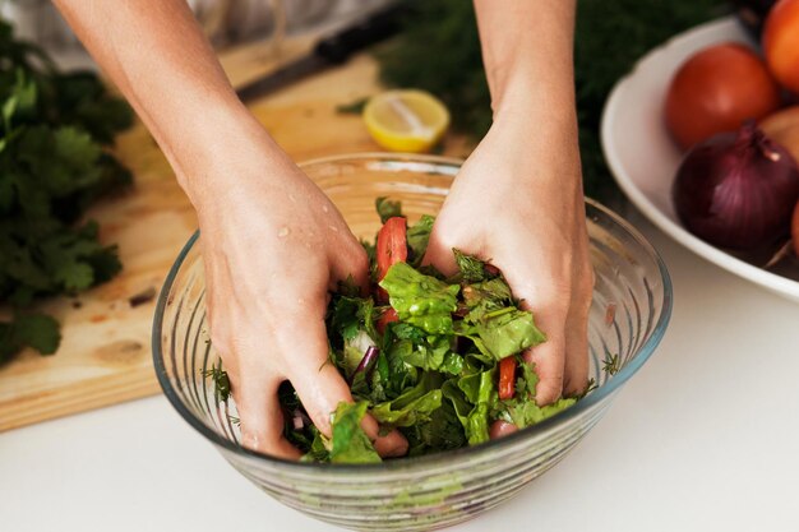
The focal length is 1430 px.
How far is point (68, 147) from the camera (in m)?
0.908
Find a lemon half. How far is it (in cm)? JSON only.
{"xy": [406, 120], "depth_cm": 99.8}
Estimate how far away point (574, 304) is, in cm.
66.6
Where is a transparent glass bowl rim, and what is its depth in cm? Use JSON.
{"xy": [443, 454], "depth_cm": 58.6}
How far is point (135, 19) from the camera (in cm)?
67.6
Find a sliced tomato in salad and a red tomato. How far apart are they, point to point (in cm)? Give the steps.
Sliced tomato in salad: pixel (391, 249), depth ~ 67.7 cm
Red tomato: pixel (719, 93), depth ~ 88.8 cm
Difference across the image ~ 22.5 cm
Depth difference = 88.8 - 67.7 = 21.1 cm
Distance = sqrt(difference across the image**2 + depth difference**2) = sqrt(22.5**2 + 21.1**2) = 30.8 cm
